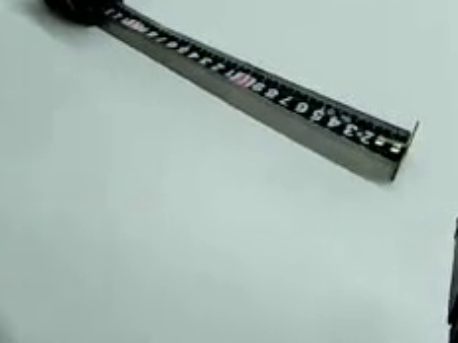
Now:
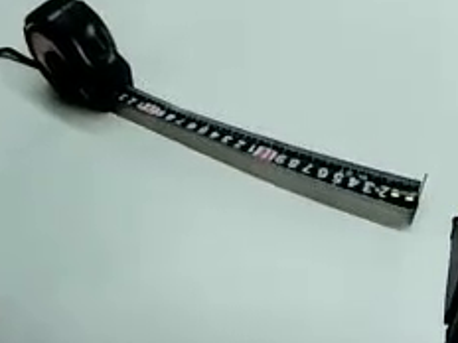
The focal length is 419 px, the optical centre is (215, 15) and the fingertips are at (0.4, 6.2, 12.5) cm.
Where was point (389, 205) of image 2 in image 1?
[372, 154]
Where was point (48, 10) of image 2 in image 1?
out of view
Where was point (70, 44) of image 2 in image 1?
out of view
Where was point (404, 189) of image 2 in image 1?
[391, 138]
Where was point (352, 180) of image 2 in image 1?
[333, 120]
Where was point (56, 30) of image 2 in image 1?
out of view
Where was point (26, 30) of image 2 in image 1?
out of view
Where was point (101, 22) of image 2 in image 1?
out of view
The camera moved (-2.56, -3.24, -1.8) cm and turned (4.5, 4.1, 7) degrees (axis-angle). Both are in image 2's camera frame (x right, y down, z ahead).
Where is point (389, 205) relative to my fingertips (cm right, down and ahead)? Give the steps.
In image 1: (372, 154)
Lens distortion: too large to triangulate
Depth: about 20.2 cm
Right of the camera: about 9.7 cm
Down from the camera: about 10.6 cm
From the fingertips = (right, down, depth) - fingertips = (9.7, 10.6, 20.2) - (0.4, 6.2, 12.5) = (9.3, 4.4, 7.7) cm
Is that point where the fingertips would close? no
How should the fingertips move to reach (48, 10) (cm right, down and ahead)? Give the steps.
In image 1: out of view, so can't triangulate
Depth: about 30.4 cm
Right of the camera: about -12.8 cm
Down from the camera: about -0.4 cm
From the fingertips = (right, down, depth) - fingertips = (-12.8, -0.4, 30.4) - (0.4, 6.2, 12.5) = (-13.2, -6.6, 17.9) cm
Is that point where the fingertips would close? no
